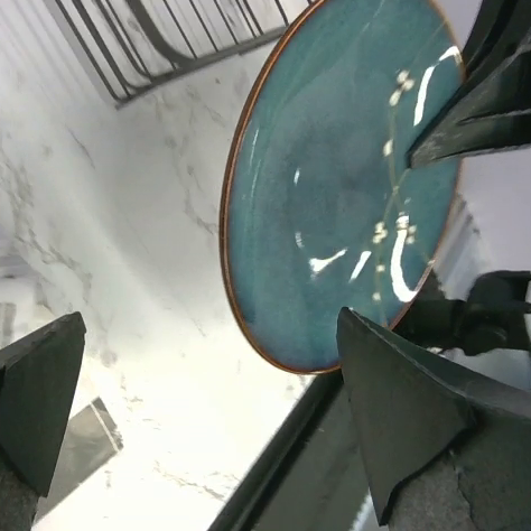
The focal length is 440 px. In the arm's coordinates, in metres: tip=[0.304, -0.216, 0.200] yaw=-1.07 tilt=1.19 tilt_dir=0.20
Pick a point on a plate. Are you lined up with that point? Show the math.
Plate: pixel (342, 186)
Spot straight below the gripper: (46, 341)
Offset right in the image ≈ 0.115 m
Offset up in the image ≈ 0.085 m
Image right, in the arm's axes = (cos(yaw), sin(yaw)) = (cos(-1.07), sin(-1.07)) = (0.480, -0.877)
Image up, in the arm's axes = (-sin(yaw), cos(yaw)) = (0.877, 0.480)
Move = offset right × image right + offset up × image up = 0.115 × (0.480, -0.877) + 0.085 × (0.877, 0.480) = (0.130, -0.060) m
Goal = tip + move = (0.304, -0.216) + (0.130, -0.060) = (0.434, -0.276) m
Distance to move = √(0.130² + (-0.060)²) = 0.143 m
Lined up (within 0.02 m)? 0.143 ≥ 0.02, so no
